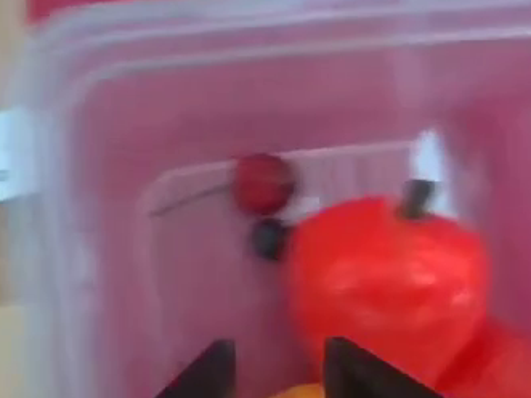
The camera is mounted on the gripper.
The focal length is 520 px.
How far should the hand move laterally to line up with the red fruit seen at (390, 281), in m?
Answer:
right 0.03 m
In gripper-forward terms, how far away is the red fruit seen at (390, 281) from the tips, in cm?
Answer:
approximately 3 cm
